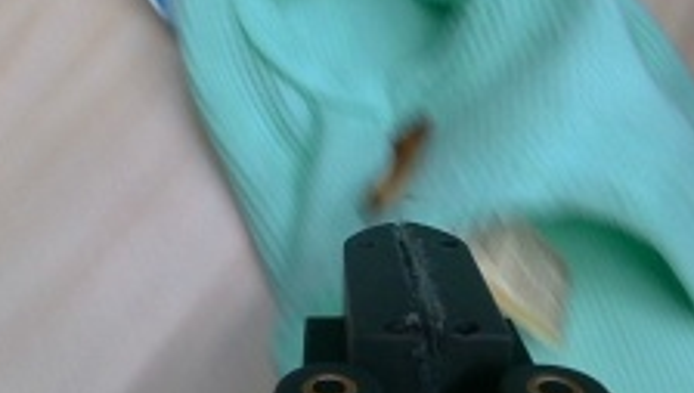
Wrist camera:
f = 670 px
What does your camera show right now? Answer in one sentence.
A black gripper is over a crumpled mint-green ribbed cloth on a pale wood-look surface, with a blurry brown-orange item and a beige item on the cloth.
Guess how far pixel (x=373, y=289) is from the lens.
8.4 cm
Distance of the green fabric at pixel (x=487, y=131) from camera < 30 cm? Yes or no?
yes
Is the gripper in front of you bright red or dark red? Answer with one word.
Black
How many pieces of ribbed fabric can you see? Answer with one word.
One
